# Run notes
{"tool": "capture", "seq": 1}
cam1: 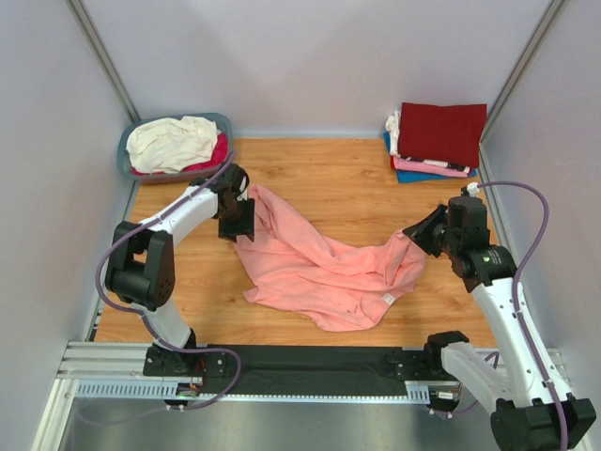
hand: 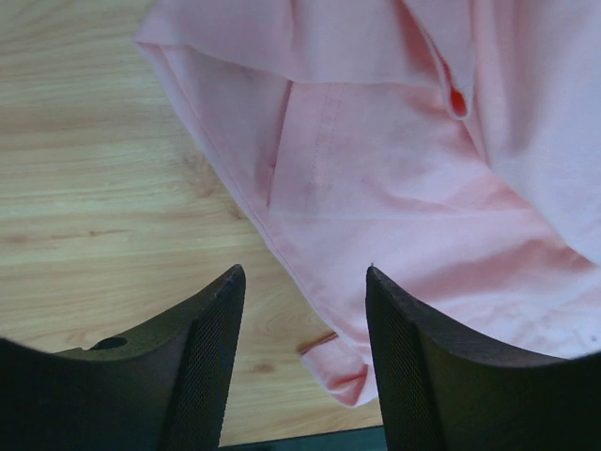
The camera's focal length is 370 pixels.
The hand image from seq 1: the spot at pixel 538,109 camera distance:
5.5 inches.
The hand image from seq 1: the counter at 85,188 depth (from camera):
7.0 inches.
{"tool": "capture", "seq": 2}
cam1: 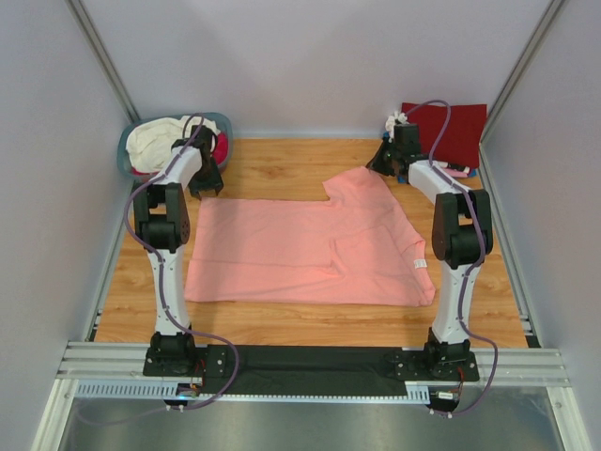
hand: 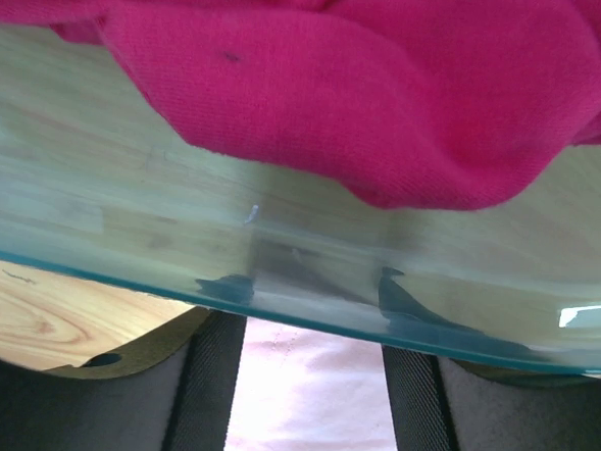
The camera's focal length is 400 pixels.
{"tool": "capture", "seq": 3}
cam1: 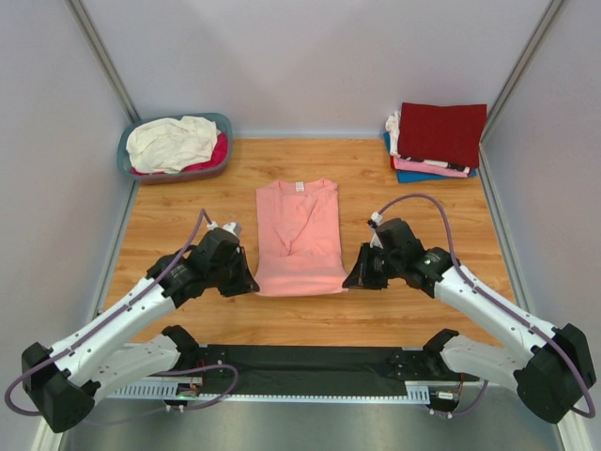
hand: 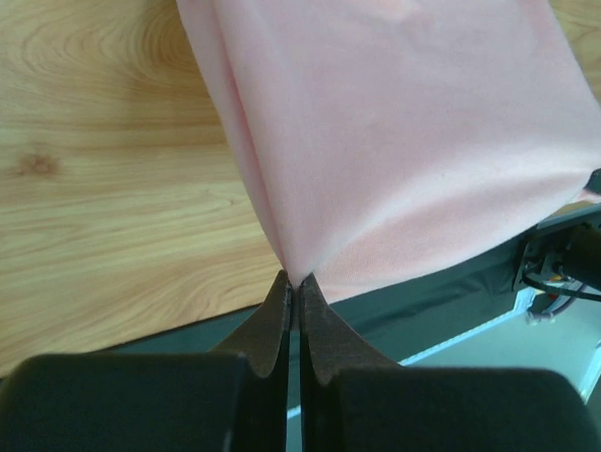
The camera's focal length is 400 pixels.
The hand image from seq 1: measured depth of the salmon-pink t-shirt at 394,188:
8.0 inches.
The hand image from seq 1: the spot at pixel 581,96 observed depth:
5.3 inches.
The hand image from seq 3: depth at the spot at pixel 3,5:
6.1 inches.
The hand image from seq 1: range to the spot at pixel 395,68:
6.5 inches.
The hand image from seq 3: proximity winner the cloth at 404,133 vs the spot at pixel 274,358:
The spot at pixel 274,358.
